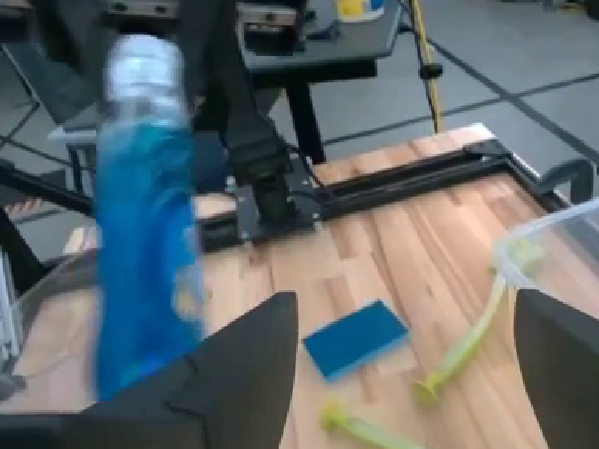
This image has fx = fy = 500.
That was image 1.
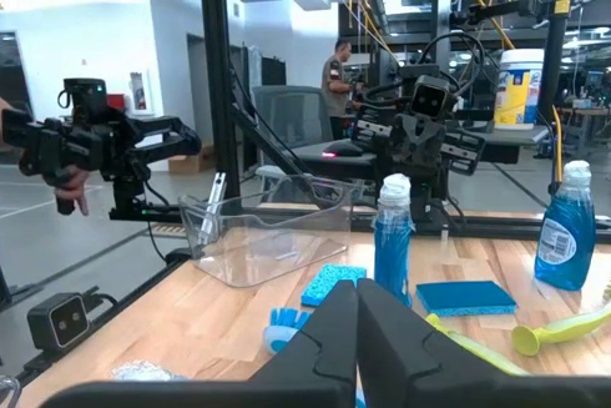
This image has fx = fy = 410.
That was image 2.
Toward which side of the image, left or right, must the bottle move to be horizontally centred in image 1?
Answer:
right
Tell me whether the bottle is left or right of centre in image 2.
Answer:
right
